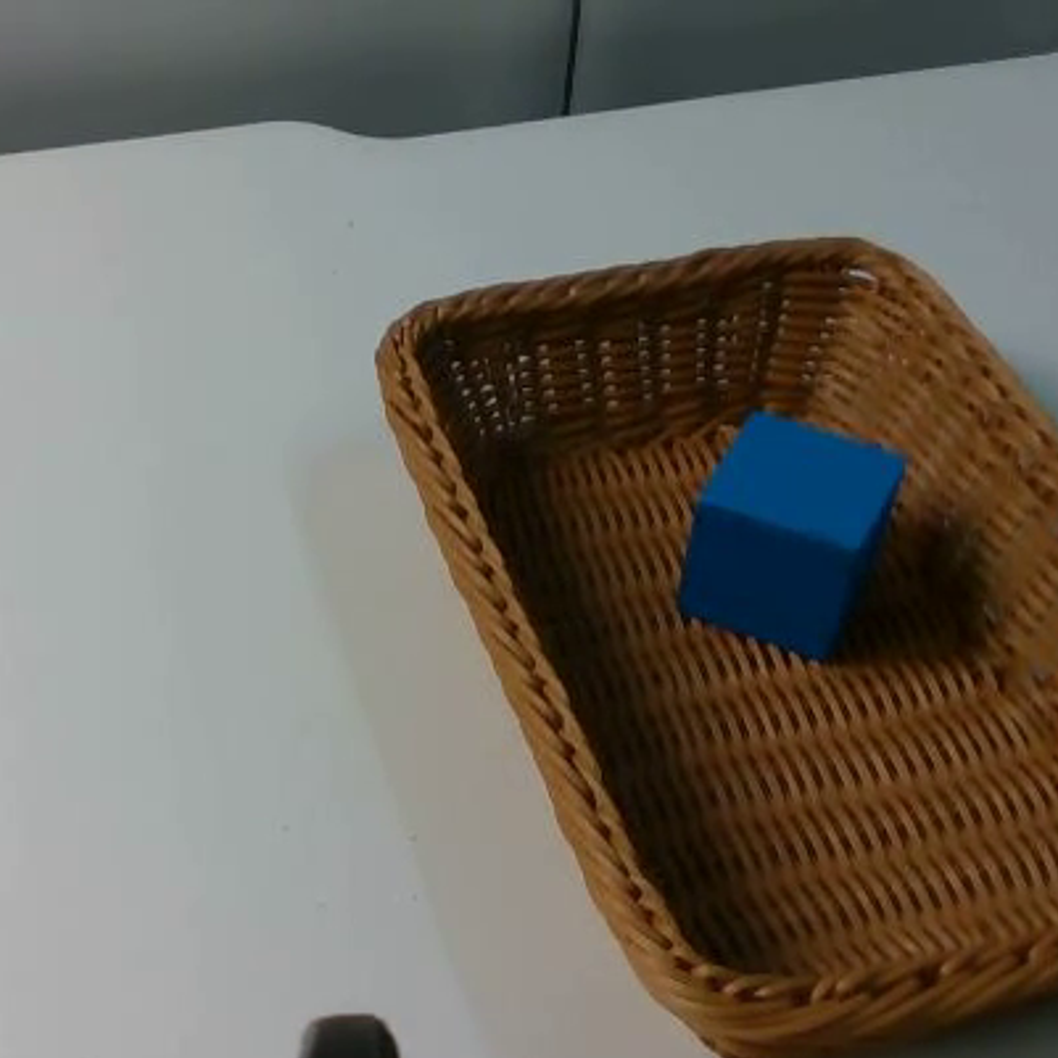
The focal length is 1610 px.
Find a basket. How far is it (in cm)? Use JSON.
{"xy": [893, 842], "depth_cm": 47.9}
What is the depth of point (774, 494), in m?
0.503
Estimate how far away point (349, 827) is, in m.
0.499
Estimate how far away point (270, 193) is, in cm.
74.8
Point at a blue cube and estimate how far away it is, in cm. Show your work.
Location: (792, 513)
Endpoints: (750, 634), (821, 430)
Span in pixels = sqrt((821 - 750)**2 + (634 - 430)**2) = 216 px
Actual span ~ 6.9 cm
Distance from the camera = focal length * actual span / span in pixels = 1610 * 6.9 / 216 = 51.4 cm
